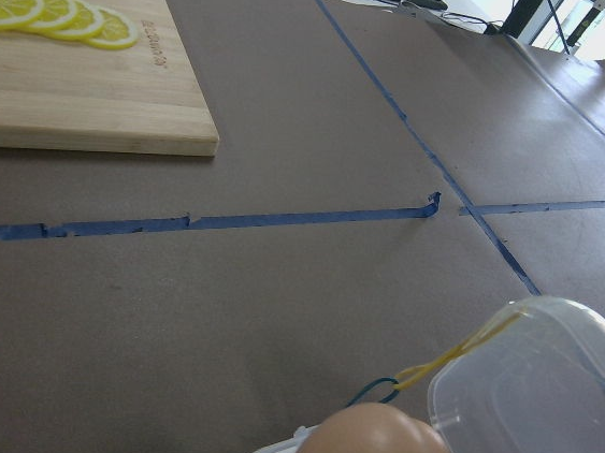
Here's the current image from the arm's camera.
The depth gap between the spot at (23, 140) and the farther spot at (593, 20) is 29.9 inches.
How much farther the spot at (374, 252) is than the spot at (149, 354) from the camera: 4.5 inches.
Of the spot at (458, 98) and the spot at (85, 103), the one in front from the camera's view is the spot at (85, 103).
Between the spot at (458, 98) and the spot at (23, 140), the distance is 19.6 inches.
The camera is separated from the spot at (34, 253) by 10.4 inches.
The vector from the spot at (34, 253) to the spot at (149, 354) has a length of 3.2 inches.
